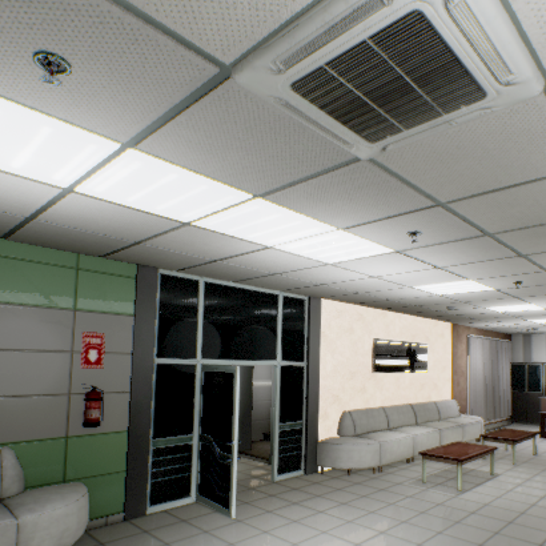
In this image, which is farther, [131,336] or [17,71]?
[131,336]

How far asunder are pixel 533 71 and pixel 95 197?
3086 mm

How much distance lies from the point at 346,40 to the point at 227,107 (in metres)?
0.76

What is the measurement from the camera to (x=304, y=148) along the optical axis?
8.60 ft

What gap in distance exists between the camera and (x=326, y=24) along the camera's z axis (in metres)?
1.66

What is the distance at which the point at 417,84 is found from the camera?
6.23ft

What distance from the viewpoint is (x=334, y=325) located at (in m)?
8.41

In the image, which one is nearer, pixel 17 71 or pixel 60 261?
pixel 17 71

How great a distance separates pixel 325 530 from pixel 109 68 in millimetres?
5008

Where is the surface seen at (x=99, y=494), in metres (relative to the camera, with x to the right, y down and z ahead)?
(-2.10, 2.73, 5.12)

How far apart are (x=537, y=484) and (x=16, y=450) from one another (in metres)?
7.82

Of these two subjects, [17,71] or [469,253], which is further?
[469,253]

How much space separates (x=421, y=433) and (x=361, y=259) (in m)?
5.39

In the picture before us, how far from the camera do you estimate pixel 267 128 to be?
244 cm

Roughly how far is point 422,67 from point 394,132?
0.49 m

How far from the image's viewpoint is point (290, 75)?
192 centimetres

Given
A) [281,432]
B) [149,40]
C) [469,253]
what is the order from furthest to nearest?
[281,432] > [469,253] > [149,40]

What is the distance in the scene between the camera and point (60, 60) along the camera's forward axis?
2.03 meters

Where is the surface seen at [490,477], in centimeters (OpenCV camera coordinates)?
(402, 376, 704)

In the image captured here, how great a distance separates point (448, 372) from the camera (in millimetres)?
11488

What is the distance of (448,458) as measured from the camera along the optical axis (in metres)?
6.44

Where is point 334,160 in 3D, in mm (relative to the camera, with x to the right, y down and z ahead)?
(402, -675, 2735)

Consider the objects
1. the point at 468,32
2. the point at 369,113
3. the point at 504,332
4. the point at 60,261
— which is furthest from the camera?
the point at 504,332
